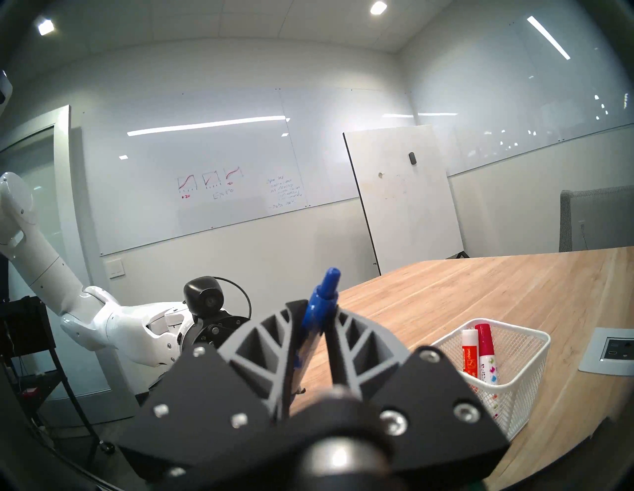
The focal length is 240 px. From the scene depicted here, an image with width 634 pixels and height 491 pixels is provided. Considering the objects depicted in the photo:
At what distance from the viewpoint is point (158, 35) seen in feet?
5.661

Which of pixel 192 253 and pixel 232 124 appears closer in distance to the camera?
pixel 192 253

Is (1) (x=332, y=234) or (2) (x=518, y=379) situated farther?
(1) (x=332, y=234)

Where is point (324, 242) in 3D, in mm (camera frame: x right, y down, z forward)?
(103, 31, 2261)

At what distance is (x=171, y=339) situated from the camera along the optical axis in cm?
28.8

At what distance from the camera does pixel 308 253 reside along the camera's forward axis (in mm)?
2190

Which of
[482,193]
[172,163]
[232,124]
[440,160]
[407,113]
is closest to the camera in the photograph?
[172,163]

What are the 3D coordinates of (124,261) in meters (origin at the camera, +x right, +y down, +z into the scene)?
(-1.407, 0.169, 1.626)

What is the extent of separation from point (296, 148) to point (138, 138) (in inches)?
52.13

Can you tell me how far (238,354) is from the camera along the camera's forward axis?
78mm

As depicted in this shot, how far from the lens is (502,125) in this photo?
78.65 inches

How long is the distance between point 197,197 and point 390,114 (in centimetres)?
227.7

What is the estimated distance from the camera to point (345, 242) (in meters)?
2.344

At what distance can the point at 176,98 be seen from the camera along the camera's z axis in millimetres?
1829

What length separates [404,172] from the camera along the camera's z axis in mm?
2345

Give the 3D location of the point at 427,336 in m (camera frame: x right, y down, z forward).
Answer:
(0.223, 0.192, 0.451)

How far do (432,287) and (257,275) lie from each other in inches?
60.81

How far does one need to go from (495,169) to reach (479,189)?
276mm

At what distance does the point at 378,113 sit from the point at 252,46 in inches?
59.17

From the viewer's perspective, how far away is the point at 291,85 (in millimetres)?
2237

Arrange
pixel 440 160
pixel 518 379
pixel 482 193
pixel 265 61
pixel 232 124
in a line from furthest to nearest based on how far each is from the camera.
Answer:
pixel 440 160
pixel 482 193
pixel 265 61
pixel 232 124
pixel 518 379

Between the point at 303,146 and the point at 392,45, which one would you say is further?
the point at 392,45

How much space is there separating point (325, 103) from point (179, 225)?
181.0cm
